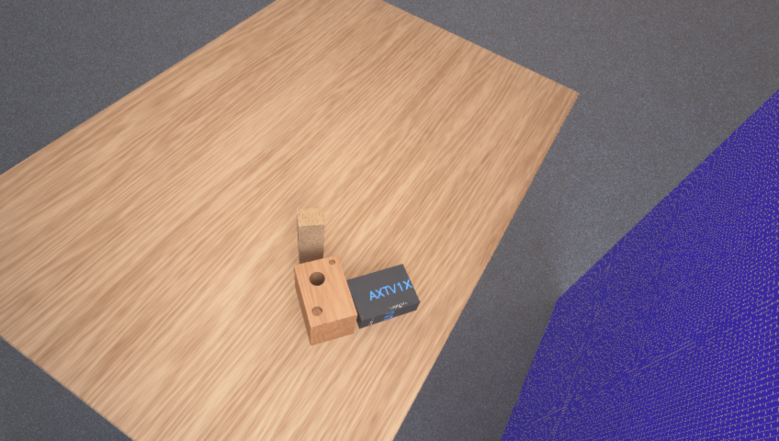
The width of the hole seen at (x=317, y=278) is 0.022 metres.
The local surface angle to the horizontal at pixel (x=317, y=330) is 89 degrees.
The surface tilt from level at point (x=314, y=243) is 90 degrees.
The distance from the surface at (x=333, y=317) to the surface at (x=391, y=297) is 0.111 metres.
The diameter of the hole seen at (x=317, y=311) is 0.014 metres.
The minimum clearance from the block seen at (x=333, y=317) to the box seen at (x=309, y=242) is 0.031 metres.
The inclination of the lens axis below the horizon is 55 degrees.
